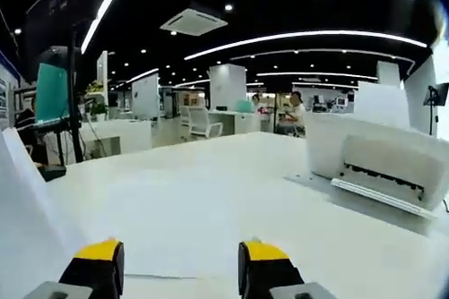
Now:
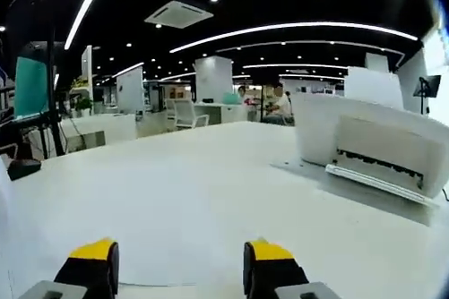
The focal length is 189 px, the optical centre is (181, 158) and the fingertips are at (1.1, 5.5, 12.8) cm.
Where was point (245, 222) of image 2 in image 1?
[252, 228]
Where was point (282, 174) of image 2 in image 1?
[293, 186]
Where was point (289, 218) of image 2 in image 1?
[299, 225]
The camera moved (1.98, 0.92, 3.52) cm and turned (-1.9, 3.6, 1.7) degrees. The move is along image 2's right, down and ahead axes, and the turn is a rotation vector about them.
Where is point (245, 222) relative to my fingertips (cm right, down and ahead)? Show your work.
Match in image 1: (252, 228)
Lens distortion: too large to triangulate
Estimated depth ≈ 19.0 cm
Right of the camera ≈ 7.0 cm
Down from the camera ≈ 7.0 cm
From the fingertips = (right, down, depth) − fingertips = (7.0, 7.0, 19.0) − (1.1, 5.5, 12.8) = (5.9, 1.5, 6.2) cm
Would the fingertips close on that exact spot? no
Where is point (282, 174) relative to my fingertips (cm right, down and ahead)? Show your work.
Match in image 1: (293, 186)
Lens distortion: too large to triangulate
Estimated depth ≈ 30.5 cm
Right of the camera ≈ 18.3 cm
Down from the camera ≈ 2.8 cm
From the fingertips = (right, down, depth) − fingertips = (18.3, 2.8, 30.5) − (1.1, 5.5, 12.8) = (17.2, -2.7, 17.7) cm
Would the fingertips close on that exact spot? no
